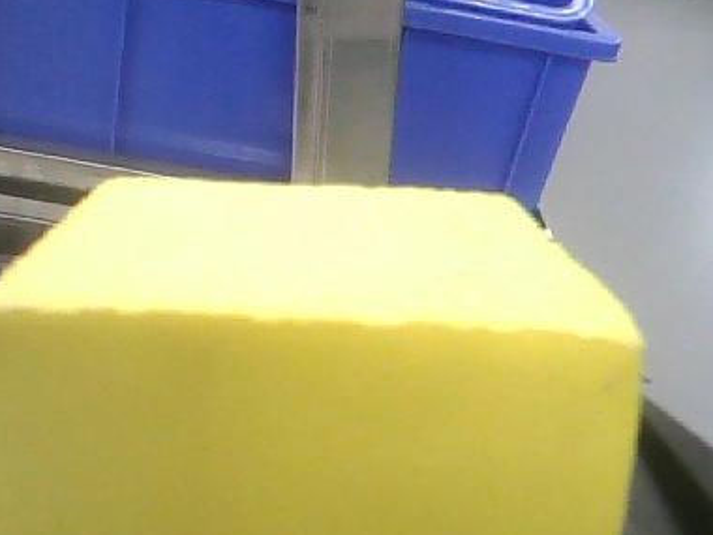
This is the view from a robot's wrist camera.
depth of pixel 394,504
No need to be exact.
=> I'd estimate 3in.
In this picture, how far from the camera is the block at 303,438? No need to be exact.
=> Depth: 3in.
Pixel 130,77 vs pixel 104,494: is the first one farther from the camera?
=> Yes.
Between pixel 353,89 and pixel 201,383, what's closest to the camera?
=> The closer one is pixel 201,383.
